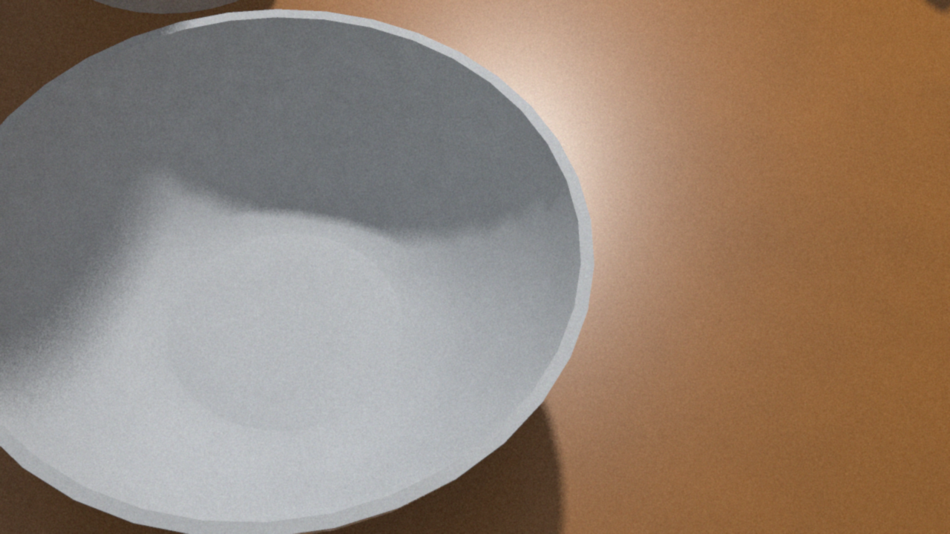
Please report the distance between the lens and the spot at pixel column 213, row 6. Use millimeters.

354 mm

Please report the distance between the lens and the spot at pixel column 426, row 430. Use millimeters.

261 mm

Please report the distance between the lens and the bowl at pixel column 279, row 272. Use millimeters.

293 mm

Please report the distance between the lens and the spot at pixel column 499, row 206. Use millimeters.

286 mm

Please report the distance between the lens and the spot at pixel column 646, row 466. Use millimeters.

272 mm

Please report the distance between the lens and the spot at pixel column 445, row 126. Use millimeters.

294 mm

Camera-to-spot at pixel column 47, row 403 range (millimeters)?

247 mm

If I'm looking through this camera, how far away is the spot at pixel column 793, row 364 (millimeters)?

291 mm

